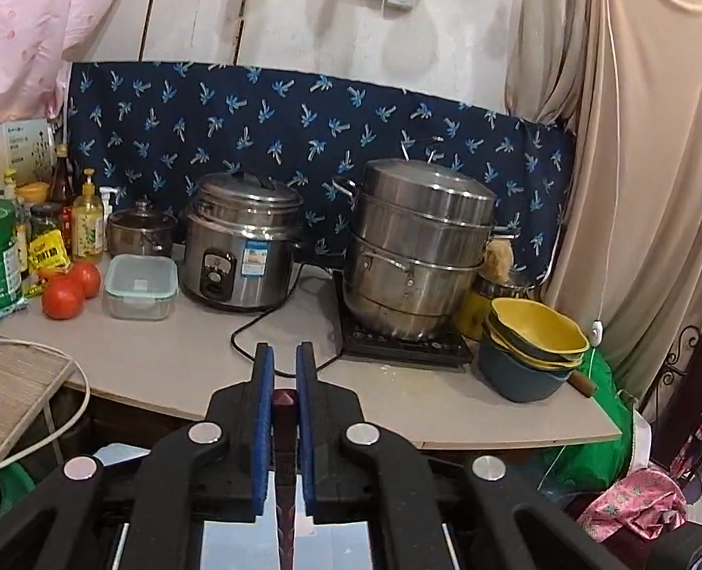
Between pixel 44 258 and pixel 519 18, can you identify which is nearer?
pixel 44 258

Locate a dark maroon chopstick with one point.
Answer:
[285,514]

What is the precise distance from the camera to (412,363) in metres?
0.819

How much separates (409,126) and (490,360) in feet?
1.976

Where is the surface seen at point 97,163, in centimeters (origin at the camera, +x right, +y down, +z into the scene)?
(-70.9, -33.8, 94.7)

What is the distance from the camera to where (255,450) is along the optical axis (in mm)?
76

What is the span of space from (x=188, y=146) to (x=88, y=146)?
309 mm

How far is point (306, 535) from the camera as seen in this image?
44.1 cm

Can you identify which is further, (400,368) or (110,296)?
(400,368)

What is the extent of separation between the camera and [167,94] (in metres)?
0.886

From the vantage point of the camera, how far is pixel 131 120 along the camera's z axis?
0.905m

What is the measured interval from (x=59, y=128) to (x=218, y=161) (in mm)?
511

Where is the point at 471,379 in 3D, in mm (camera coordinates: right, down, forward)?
(256, 200, 818)

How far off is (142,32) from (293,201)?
72.0 cm

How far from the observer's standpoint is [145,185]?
1007mm

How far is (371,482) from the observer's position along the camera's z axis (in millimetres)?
72

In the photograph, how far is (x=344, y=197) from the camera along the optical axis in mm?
1059

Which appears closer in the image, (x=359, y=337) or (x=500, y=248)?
(x=359, y=337)
